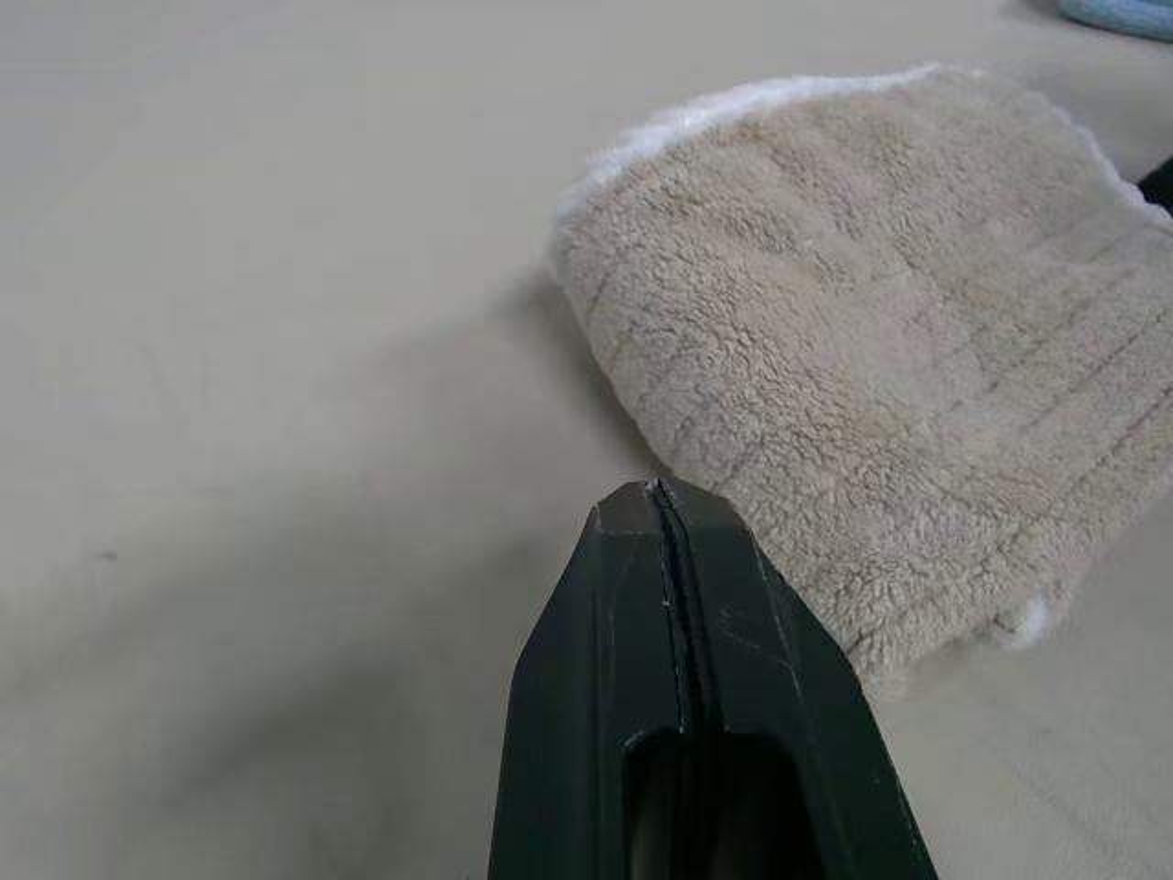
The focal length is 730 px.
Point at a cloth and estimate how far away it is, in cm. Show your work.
Location: (873, 303)
Edge pixels: (699, 101), (1103, 543)
Apparent span = √((1103 − 699)² + (543 − 101)²) = 599 px
True span ≈ 11.5 cm
Depth = focal length × true span / apparent span = 730 × 11.5 / 599 = 14.0 cm
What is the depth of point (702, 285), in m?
0.134
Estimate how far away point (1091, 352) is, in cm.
14.7
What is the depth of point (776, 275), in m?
0.139
